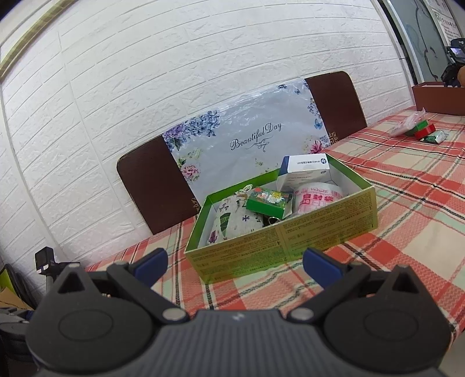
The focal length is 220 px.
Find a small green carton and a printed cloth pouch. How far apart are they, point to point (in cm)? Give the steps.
Small green carton: pixel (267, 202), depth ≈ 33.0 cm
Printed cloth pouch: pixel (234, 220), depth ≈ 34.4 cm
Difference in the image plane ≈ 5.8 cm
Depth difference = 34.4 - 33.0 = 1.4 cm
Total distance = sqrt(difference in the image plane^2 + depth difference^2) = sqrt(5.8^2 + 1.4^2) = 6.0 cm
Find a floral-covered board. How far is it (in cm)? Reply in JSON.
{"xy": [226, 146], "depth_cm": 59.4}
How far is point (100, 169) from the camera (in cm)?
54.4
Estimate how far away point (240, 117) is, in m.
0.582
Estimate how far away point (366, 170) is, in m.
0.412
